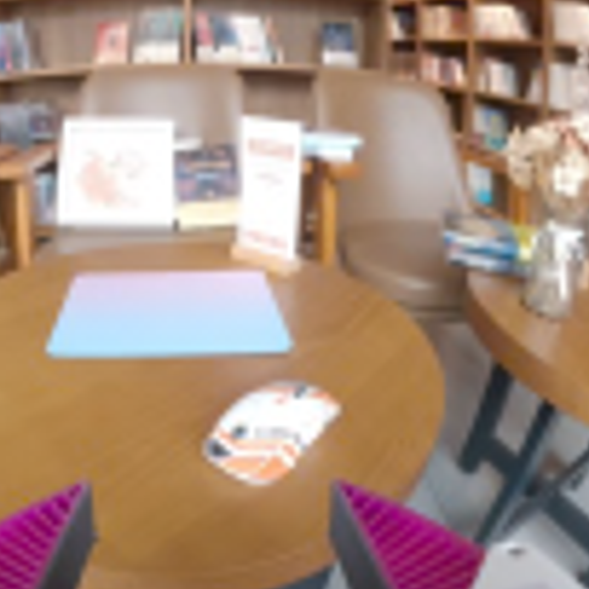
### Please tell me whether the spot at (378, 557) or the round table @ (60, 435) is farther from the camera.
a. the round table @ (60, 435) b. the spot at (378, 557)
a. the round table @ (60, 435)

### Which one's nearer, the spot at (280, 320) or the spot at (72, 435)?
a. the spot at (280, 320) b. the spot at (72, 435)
b. the spot at (72, 435)

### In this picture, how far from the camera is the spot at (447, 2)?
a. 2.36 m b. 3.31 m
b. 3.31 m

